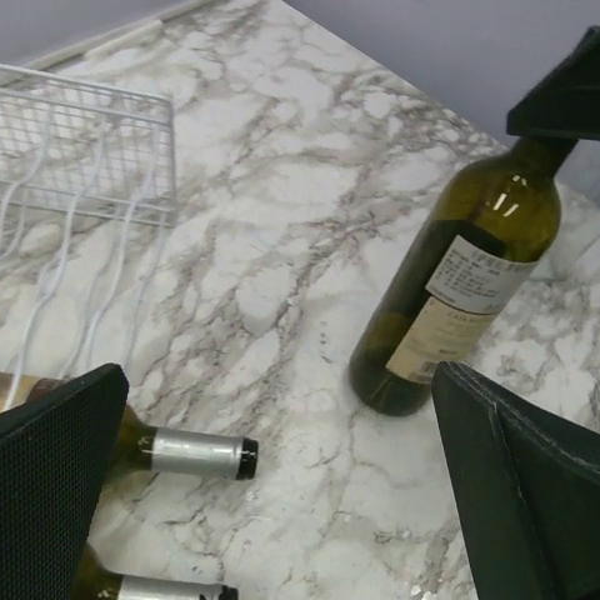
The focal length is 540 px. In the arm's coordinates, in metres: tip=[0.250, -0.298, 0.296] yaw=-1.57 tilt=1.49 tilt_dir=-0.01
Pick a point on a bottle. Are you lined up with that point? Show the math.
Bottle: pixel (489, 230)
Going straight down, the gripper lands at: (225, 562)
Offset right in the image ≈ 0.127 m
Offset up in the image ≈ 0.142 m
Image right, in the arm's axes = (cos(yaw), sin(yaw)) = (cos(-1.57), sin(-1.57)) = (0.001, -1.000)
Image up, in the arm's axes = (-sin(yaw), cos(yaw)) = (1.000, 0.001)
Move = offset right * image right + offset up * image up = 0.127 * (0.001, -1.000) + 0.142 * (1.000, 0.001) = (0.142, -0.127) m
Goal = tip + move = (0.250, -0.298) + (0.142, -0.127) = (0.392, -0.425) m
Distance to move = sqrt(0.142^2 + (-0.127)^2) = 0.191 m
Lined up (within 0.02 m)? 0.191 >= 0.02, so no
